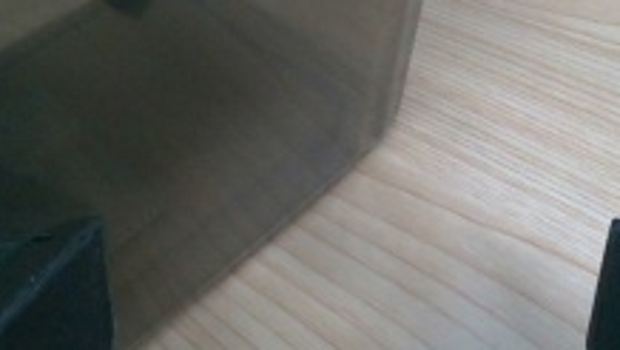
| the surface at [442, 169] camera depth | 0.17 m. |
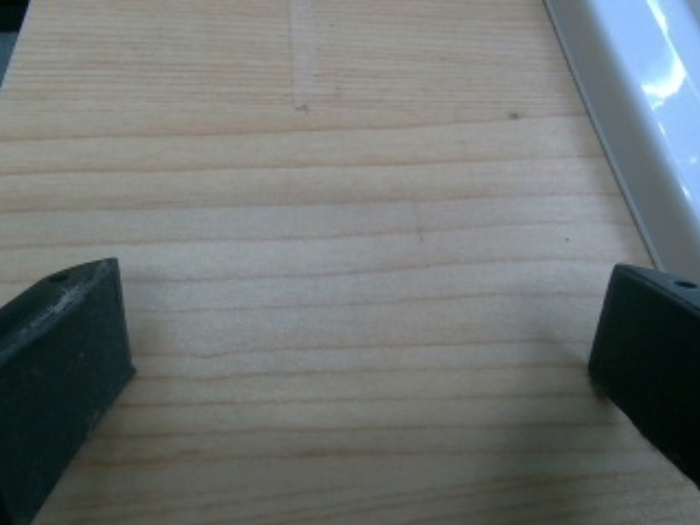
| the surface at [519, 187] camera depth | 0.12 m. |
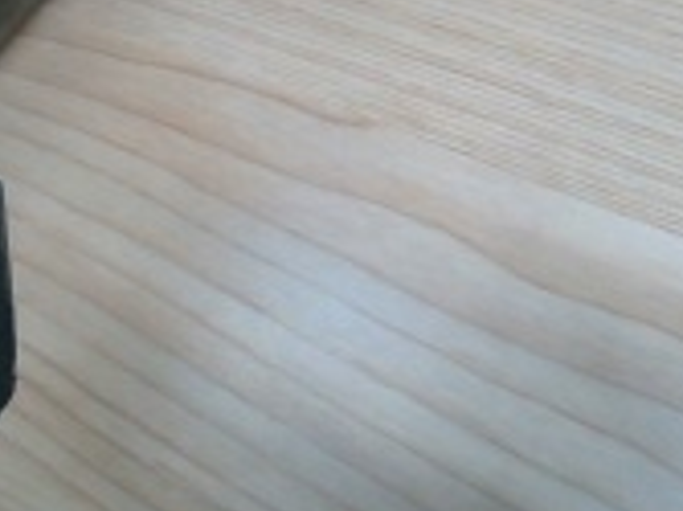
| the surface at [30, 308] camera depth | 0.15 m. |
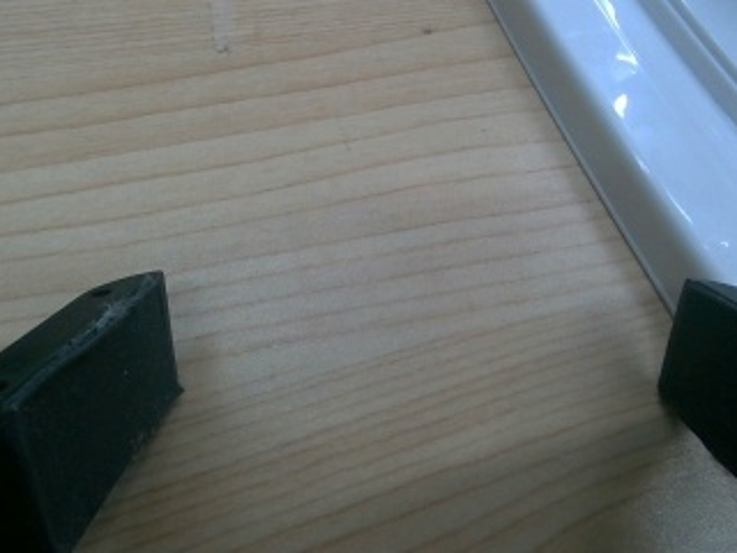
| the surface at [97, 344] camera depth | 0.07 m. |
